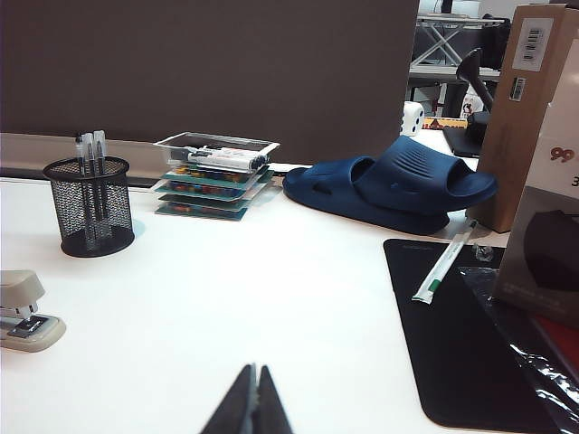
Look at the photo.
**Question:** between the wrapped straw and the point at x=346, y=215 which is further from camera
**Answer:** the point at x=346, y=215

